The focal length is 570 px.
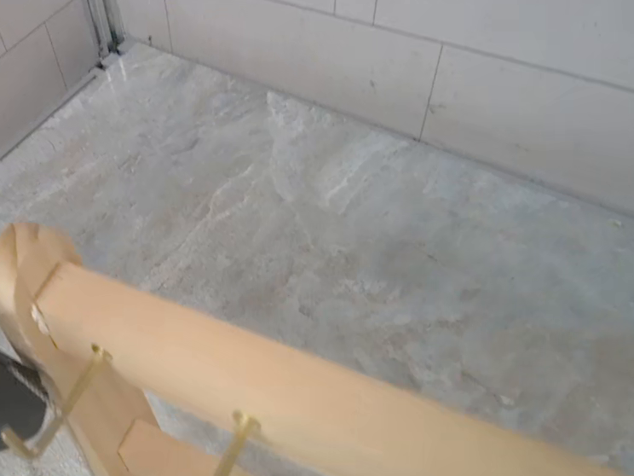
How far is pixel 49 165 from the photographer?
1.908ft

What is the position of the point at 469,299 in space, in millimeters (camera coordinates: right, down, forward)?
(102, 46, 480)

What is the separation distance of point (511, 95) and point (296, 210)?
17.5 cm

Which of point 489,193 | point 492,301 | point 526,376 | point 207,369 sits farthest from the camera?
point 489,193

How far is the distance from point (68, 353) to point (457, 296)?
377 mm

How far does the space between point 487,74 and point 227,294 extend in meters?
0.257

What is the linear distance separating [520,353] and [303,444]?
0.361m

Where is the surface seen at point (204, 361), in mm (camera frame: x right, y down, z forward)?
(-25, 26, 126)

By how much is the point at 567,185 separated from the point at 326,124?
0.646 feet

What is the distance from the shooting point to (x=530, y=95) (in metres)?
0.536

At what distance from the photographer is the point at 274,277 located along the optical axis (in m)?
0.491

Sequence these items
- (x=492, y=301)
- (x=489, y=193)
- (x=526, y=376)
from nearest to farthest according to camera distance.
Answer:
(x=526, y=376), (x=492, y=301), (x=489, y=193)

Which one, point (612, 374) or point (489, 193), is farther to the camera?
point (489, 193)

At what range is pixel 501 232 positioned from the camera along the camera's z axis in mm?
519

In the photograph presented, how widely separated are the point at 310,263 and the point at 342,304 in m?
0.045

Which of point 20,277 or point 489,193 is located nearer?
point 20,277

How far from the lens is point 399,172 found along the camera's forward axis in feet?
1.845

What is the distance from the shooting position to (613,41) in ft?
1.595

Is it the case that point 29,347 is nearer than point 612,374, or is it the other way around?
point 29,347

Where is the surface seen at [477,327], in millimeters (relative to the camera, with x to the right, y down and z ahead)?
(104, 63, 466)

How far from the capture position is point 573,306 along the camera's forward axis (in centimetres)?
47.8

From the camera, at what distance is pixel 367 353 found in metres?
0.449

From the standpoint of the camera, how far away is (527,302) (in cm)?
47.9
